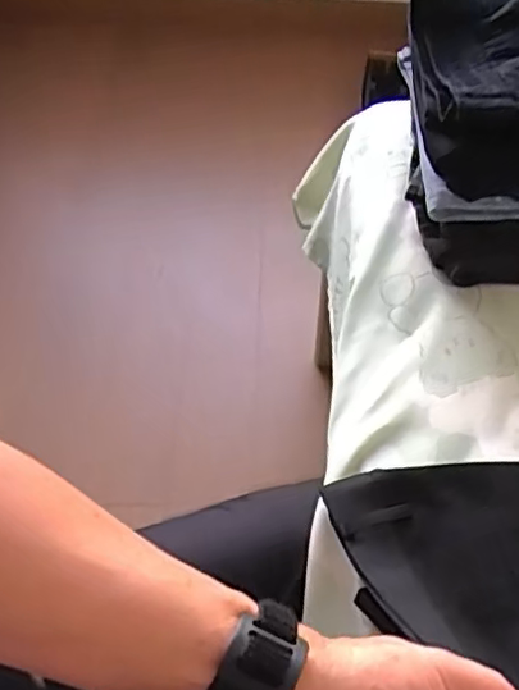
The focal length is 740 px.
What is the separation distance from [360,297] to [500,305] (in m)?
0.13

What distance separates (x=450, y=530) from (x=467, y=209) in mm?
292

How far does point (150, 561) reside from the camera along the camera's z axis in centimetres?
36.0

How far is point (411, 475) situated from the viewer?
0.54 meters

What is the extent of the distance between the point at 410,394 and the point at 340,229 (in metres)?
0.23

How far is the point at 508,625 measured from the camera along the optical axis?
476 millimetres

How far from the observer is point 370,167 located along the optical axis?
76.3 centimetres

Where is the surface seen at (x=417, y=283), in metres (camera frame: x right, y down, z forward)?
(0.145, -0.057, 0.667)

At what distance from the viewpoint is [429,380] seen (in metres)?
0.60

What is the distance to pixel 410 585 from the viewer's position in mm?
493

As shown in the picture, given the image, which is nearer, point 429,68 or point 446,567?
point 446,567

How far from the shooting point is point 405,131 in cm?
78.2

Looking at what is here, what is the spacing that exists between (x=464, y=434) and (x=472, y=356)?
77 mm

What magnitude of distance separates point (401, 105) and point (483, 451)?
0.44 metres

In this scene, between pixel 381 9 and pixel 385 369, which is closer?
pixel 385 369

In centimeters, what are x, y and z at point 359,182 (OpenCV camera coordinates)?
(10.3, -16.7, 74.7)

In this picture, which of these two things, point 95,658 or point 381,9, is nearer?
point 95,658

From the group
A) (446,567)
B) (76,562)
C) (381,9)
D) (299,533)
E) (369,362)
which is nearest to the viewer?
(76,562)

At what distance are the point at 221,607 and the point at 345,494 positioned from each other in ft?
0.64

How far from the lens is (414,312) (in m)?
0.65

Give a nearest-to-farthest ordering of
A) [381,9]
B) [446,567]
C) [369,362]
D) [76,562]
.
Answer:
1. [76,562]
2. [446,567]
3. [369,362]
4. [381,9]

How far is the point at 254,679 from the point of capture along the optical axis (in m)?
0.34

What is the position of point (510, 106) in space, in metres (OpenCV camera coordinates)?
(0.200, -0.190, 0.569)
